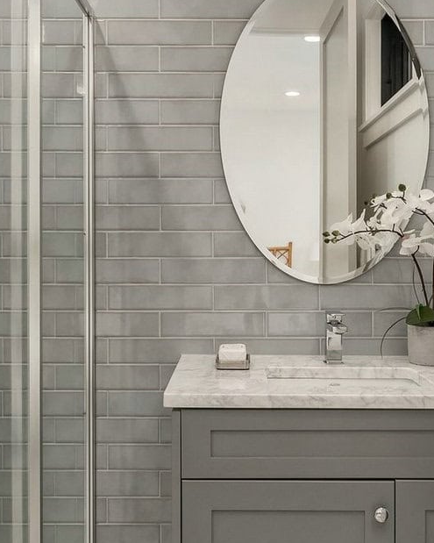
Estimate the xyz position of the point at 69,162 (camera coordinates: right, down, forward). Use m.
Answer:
(-0.38, -0.28, 2.04)

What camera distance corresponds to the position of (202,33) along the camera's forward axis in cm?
237

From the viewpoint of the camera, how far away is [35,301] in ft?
5.65

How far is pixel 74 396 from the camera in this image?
2148 millimetres

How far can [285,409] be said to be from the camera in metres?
1.77

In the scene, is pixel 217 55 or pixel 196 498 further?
pixel 217 55

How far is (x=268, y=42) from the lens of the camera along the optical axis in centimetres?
236

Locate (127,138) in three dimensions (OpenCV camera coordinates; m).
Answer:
(-0.27, -0.40, 2.38)

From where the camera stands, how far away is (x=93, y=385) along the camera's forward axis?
2370 mm

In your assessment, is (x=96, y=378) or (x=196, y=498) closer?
(x=196, y=498)

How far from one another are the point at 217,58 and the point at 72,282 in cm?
83

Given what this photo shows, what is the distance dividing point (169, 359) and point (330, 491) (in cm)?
77

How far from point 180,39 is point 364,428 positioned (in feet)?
4.26

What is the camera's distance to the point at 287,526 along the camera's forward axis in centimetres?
178

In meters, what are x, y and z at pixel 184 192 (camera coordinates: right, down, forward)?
(-0.10, -0.24, 2.38)

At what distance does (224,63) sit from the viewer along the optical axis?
7.81 feet

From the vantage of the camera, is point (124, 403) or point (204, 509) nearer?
point (204, 509)

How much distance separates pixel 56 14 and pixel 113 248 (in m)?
0.74

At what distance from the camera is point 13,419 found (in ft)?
5.11

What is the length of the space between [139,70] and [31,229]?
2.90ft

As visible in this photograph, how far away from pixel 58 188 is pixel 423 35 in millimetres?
1209
